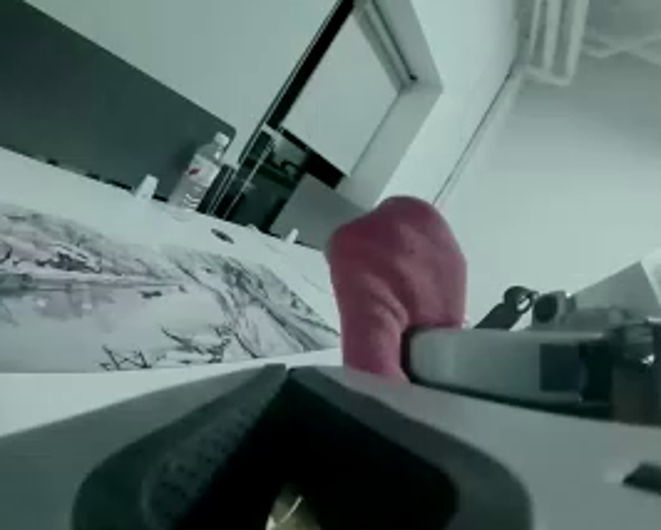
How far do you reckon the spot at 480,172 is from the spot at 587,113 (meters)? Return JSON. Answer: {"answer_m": 1.01}
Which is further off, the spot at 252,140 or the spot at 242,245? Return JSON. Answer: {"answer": "spot at 252,140"}
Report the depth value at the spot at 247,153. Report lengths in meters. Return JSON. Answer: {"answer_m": 1.26}
